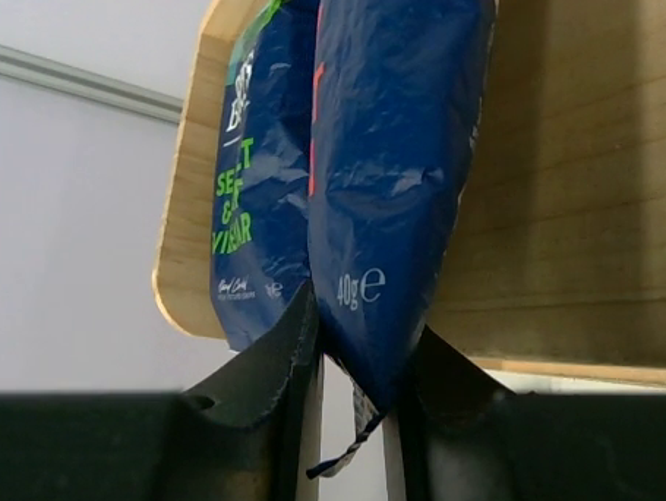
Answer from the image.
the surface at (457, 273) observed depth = 176 mm.
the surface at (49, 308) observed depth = 699 mm.
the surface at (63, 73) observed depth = 720 mm.
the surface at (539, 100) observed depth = 156 mm.
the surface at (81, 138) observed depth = 744 mm.
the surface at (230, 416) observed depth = 69 mm.
